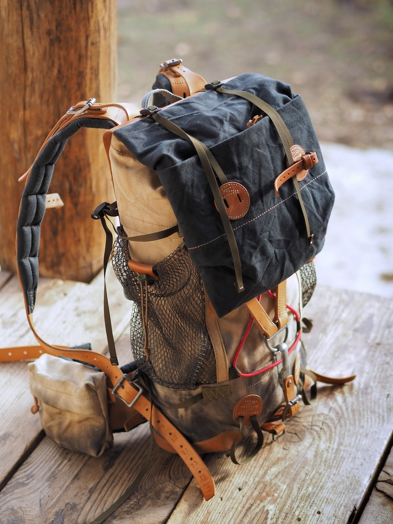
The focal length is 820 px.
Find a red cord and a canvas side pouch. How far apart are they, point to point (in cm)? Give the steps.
Red cord: pixel (247, 333), depth: about 113.7 cm
Canvas side pouch: pixel (72, 404), depth: about 118.1 cm
Offset across the image: about 27.0 cm
Depth offset = 118.1 - 113.7 = 4.4 cm
Total distance = sqrt(offset across the image^2 + depth offset^2) = sqrt(27.0^2 + 4.4^2) = 27.4 cm
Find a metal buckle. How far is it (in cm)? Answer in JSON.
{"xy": [132, 384], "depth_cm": 118.2}
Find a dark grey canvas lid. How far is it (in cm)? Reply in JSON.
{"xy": [246, 168], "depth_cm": 105.2}
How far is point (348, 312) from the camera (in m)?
1.50
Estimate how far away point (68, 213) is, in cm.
149.6
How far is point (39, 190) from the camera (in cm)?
120.7
